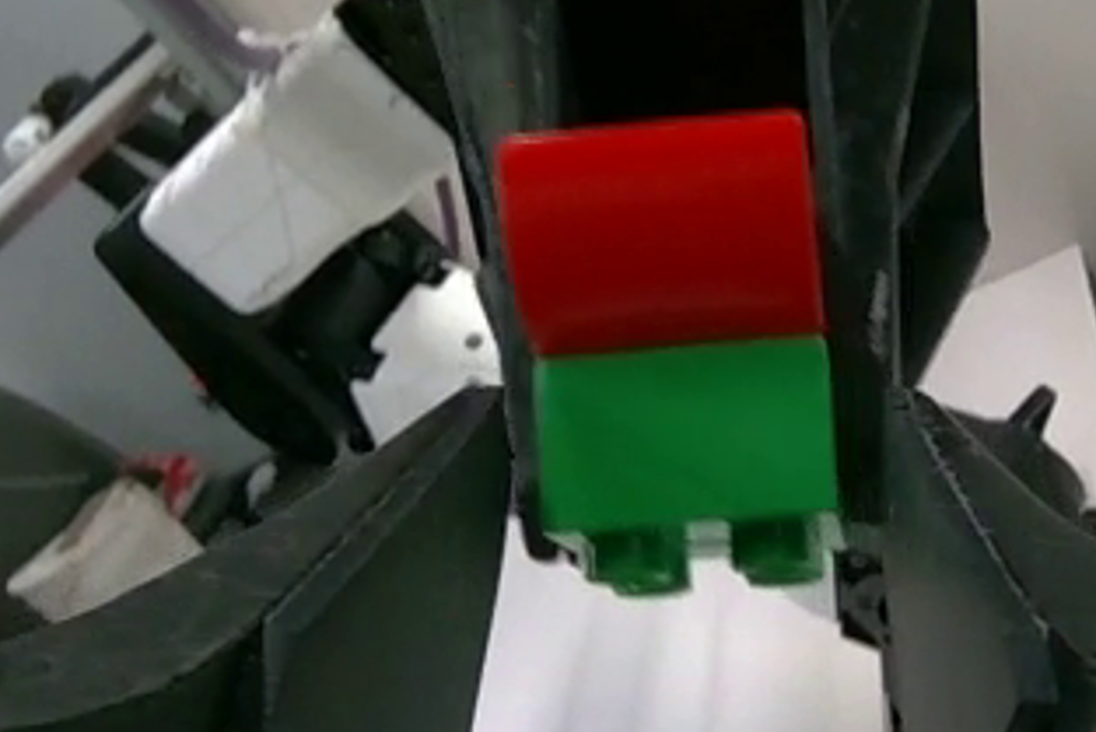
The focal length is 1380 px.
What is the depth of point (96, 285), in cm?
267.3
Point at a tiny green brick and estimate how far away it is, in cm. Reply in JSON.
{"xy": [660, 439], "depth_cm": 14.7}
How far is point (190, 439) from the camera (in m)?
2.817
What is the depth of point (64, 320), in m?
2.680
